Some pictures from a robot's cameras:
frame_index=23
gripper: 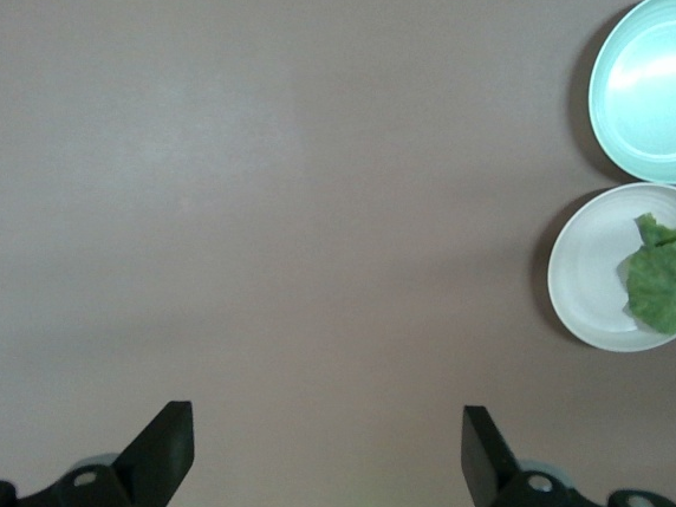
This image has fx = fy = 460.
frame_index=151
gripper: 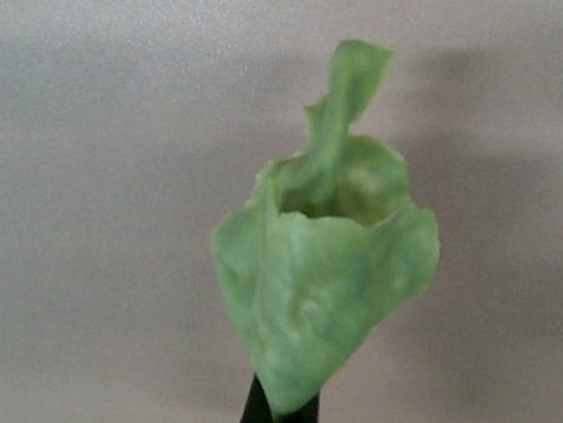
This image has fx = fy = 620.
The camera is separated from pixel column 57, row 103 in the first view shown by 52.7 cm.
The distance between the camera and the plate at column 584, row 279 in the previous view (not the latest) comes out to 53.0 cm.
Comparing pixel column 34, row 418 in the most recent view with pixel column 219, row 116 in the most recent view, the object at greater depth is pixel column 34, row 418 in the most recent view.
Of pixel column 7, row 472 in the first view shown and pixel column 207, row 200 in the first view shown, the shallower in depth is pixel column 207, row 200 in the first view shown.
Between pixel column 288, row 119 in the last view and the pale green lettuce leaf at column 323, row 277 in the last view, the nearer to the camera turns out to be the pale green lettuce leaf at column 323, row 277 in the last view.
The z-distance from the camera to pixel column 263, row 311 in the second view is 12.9 cm.
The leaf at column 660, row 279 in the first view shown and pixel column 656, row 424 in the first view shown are 20.7 cm apart.
